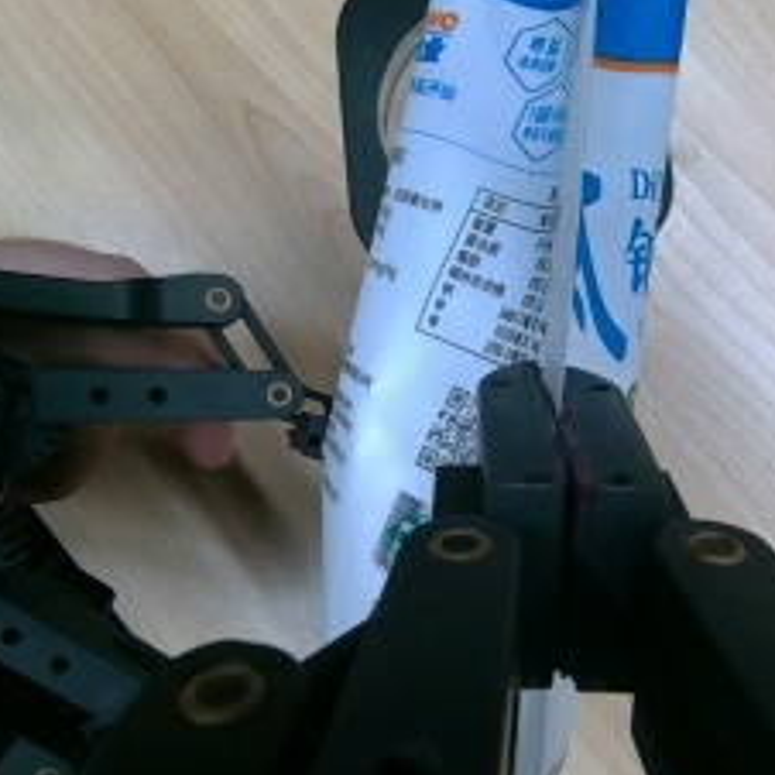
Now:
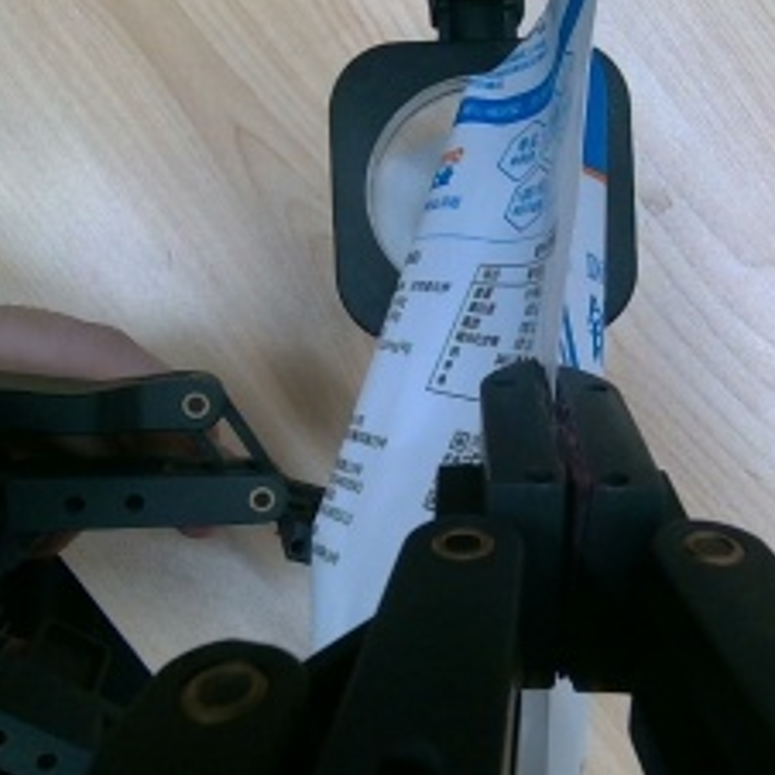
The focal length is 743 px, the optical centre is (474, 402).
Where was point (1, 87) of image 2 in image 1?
[10, 81]
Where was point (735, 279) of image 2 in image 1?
[773, 229]
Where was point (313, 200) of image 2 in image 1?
[327, 174]
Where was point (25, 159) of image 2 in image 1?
[34, 150]
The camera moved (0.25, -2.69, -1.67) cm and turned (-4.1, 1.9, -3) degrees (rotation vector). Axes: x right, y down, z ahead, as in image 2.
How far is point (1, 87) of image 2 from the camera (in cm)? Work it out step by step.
Match in image 1: (10, 81)
Lens distortion: small
Corrected for the turn = (10, 81) rotated by (4.1, -1.9, 3) degrees = (-23, -18)
Disparity in y = -18 − 87 = -105 px
Pixels from centre = -18 − 402 = -420 px
Depth = (focal length × move down − pixels from centre × move ahead) / disparity = (743 × (-2.69) − (-420) × (-1.67)) / (-105) = (-1998.67 − 701.4) / (-105) = -2700.07 / (-105) = 25.7 cm
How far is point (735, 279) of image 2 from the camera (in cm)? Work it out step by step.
Match in image 1: (773, 229)
Lens distortion: small
Corrected for the turn = (773, 229) rotated by (4.1, -1.9, 3) degrees = (760, 190)
Disparity in y = 190 − 279 = -89 px
Pixels from centre = 190 − 402 = -212 px
Depth = (focal length × move down − pixels from centre × move ahead) / disparity = (743 × (-2.69) − (-212) × (-1.67)) / (-89) = (-1998.67 − 354.04) / (-89) = -2352.71 / (-89) = 26.4 cm
